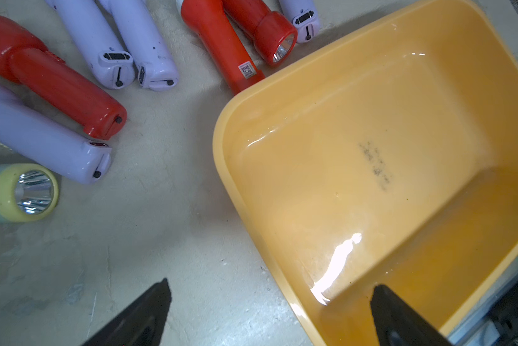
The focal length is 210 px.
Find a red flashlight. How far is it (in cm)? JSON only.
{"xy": [63, 90], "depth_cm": 18.7}
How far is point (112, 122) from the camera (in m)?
0.203
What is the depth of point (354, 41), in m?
0.204
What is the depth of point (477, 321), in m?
0.260
